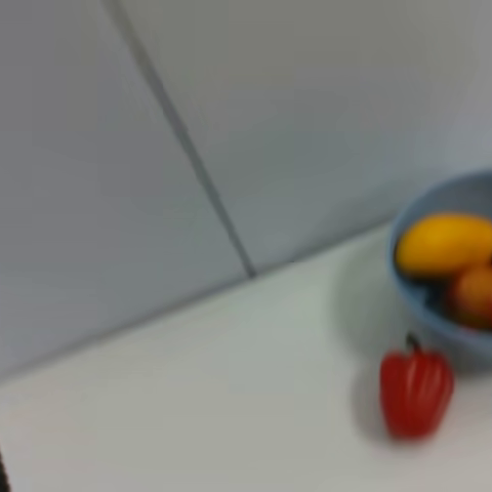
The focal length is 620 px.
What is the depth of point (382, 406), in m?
0.467
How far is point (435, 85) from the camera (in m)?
0.531
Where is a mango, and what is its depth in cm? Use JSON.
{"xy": [443, 245], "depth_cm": 52.1}
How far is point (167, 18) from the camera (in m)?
0.403
